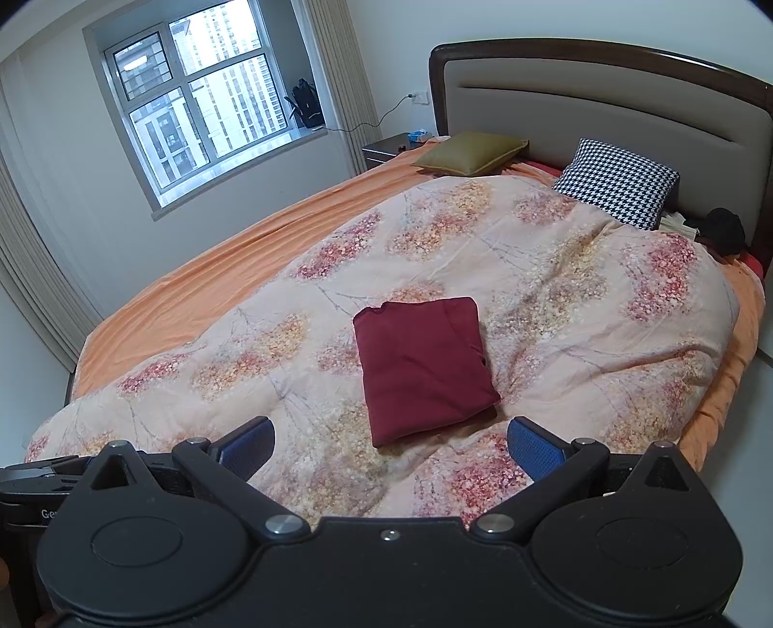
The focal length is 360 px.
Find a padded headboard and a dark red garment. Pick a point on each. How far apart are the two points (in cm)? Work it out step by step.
Padded headboard: at (629, 105), depth ≈ 90.3 cm
Dark red garment: at (425, 374), depth ≈ 57.4 cm
Offset in the image plane ≈ 120.3 cm
Depth offset = 90.3 − 57.4 = 32.9 cm
Straight-line distance = √(offset in the image plane² + depth offset²) = √(120.3² + 32.9²) = 124.7 cm
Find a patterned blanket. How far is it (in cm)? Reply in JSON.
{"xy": [608, 323], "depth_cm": 55.0}
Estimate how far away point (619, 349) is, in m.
0.516
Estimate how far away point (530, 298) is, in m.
0.683
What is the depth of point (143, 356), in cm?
105.8
